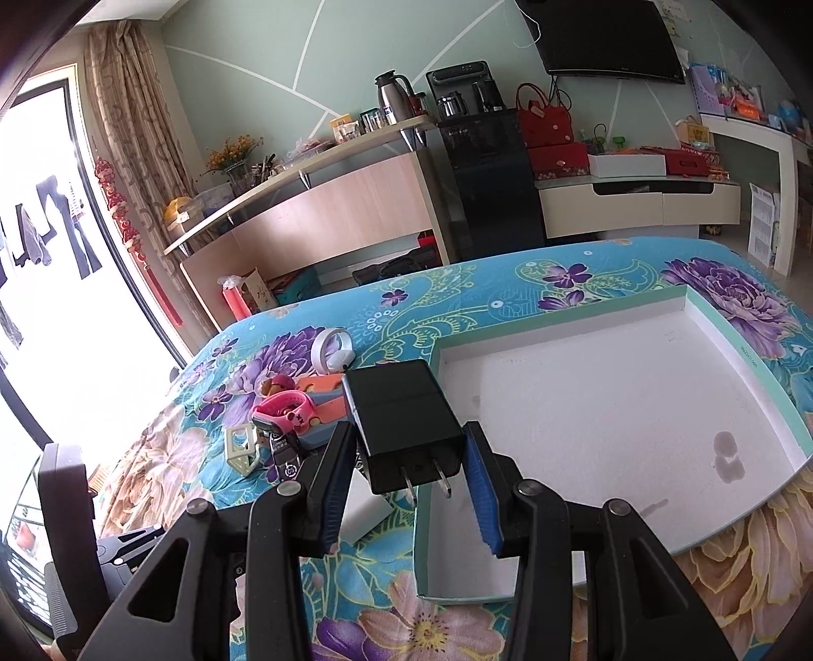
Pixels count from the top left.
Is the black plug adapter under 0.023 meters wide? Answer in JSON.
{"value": false}

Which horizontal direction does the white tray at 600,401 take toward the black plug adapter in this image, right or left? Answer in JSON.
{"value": "left"}

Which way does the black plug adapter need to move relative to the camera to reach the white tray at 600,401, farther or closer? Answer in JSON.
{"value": "farther"}

